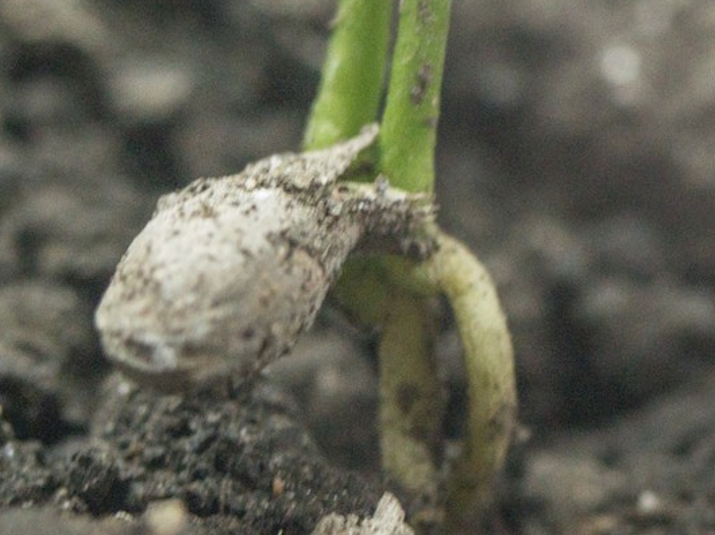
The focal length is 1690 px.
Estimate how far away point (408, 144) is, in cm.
7.8
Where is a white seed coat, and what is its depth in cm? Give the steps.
Position in the image: (238, 267)
Endpoints: (113, 361), (375, 135)
Apparent size = sqrt((375 - 113)^2 + (361 - 135)^2) = 346 px
True size: about 1.4 cm
Distance from the camera = focal length * true size / apparent size = 1690 * 1.4 / 346 = 6.8 cm
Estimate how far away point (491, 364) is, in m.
0.079
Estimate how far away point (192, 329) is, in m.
0.066
